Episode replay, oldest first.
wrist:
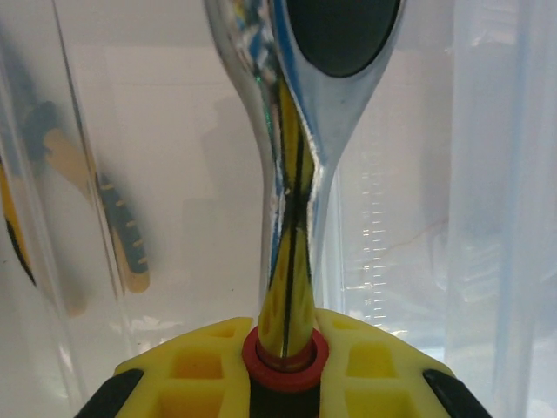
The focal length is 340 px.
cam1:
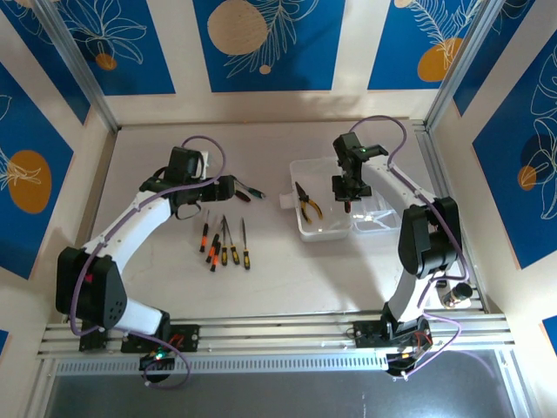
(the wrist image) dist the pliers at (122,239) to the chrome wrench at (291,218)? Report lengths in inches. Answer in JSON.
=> {"answer_in": 5.4}
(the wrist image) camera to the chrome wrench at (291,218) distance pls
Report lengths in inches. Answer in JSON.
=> {"answer_in": 2.4}
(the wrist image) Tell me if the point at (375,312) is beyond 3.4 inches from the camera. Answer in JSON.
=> {"answer": true}
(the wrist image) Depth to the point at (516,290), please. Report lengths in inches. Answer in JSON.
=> {"answer_in": 7.3}
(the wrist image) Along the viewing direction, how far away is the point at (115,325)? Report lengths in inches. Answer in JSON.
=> {"answer_in": 7.1}
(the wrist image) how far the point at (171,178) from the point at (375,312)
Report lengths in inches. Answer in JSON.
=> {"answer_in": 5.0}
